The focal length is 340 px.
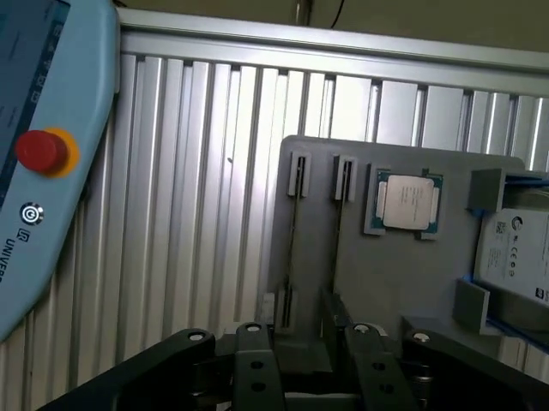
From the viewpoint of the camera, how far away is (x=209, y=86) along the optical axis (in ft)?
0.939

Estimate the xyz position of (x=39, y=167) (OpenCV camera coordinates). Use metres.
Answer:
(-0.162, -0.029, 0.231)

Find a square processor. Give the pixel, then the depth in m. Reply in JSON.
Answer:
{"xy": [407, 203], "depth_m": 0.269}

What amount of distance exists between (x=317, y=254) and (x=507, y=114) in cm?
20.5

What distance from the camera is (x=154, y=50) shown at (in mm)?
282

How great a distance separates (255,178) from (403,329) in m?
0.181

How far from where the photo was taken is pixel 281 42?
28.3cm

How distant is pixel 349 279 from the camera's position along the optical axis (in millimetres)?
286

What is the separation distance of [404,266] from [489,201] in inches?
3.24

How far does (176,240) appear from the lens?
293 millimetres

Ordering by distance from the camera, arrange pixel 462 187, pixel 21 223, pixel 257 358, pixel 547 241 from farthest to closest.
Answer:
pixel 462 187, pixel 21 223, pixel 547 241, pixel 257 358

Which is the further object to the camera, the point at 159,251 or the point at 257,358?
the point at 159,251

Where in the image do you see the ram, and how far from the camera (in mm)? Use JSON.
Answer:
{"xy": [292, 244], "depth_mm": 283}

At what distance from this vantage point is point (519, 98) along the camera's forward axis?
288 mm

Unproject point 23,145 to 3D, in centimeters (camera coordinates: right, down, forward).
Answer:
(-17.2, -4.4, 22.9)

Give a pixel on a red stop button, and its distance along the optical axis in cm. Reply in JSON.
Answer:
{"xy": [40, 150], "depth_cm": 23.0}

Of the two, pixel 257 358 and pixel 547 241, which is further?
pixel 547 241

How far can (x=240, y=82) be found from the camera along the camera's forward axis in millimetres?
285

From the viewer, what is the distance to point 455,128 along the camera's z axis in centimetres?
28.7

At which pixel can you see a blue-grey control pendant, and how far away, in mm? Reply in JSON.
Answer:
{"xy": [51, 128], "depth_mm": 246}

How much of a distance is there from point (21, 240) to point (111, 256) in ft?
0.214
